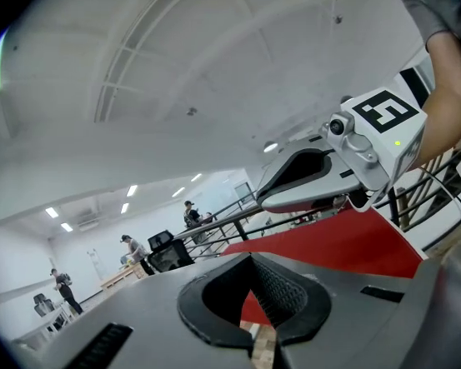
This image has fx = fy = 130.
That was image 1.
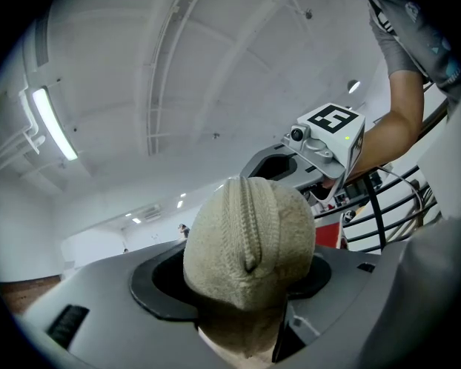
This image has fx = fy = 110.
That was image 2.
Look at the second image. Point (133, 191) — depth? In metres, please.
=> The depth is 2.14 m.
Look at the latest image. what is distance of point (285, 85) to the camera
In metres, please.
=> Approximately 2.68 m.
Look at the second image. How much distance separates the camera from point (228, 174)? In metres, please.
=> Approximately 3.86 m.
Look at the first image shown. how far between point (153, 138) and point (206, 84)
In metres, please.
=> Around 1.68 m, point to point.
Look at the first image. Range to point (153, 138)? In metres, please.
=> I'd say 2.69 m.
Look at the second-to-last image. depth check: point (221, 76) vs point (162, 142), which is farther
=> I'd go with point (162, 142).
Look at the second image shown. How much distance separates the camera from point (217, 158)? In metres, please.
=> It's about 3.82 m away.
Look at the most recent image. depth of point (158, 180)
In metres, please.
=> Around 2.55 m.
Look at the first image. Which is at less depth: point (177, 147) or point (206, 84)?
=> Pretty sure it's point (206, 84).
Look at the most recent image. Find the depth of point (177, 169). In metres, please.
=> Looks like 2.94 m.
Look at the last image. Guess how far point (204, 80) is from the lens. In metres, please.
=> 1.77 m, roughly.
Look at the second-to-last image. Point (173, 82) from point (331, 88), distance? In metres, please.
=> Straight line: 5.52 m.
